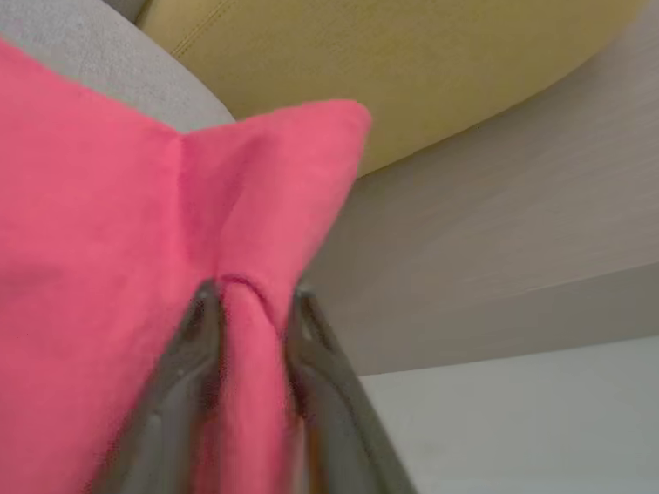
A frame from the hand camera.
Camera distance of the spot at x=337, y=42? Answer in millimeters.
Roughly 377mm from the viewpoint.
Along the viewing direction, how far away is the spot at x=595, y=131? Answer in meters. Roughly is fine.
Roughly 0.44m from the viewpoint.
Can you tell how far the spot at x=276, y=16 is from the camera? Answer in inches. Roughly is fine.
14in, roughly.
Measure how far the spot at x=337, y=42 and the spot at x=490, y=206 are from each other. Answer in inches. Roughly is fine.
Best guess: 9in.
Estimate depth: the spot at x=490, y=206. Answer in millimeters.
I'd say 477mm.
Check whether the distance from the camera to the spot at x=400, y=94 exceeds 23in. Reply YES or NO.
NO
